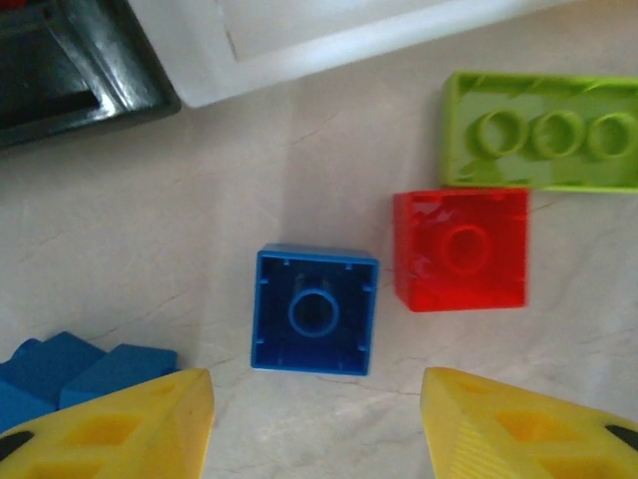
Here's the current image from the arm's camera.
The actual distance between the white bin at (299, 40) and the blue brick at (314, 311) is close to 7 cm.
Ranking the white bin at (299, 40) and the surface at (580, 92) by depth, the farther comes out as the surface at (580, 92).
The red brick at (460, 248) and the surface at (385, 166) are 4 cm apart.
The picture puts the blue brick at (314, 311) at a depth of 11 cm.
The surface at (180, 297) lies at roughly 12 cm from the camera.
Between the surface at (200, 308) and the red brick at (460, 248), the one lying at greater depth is the surface at (200, 308).
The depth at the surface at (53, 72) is 8 cm.
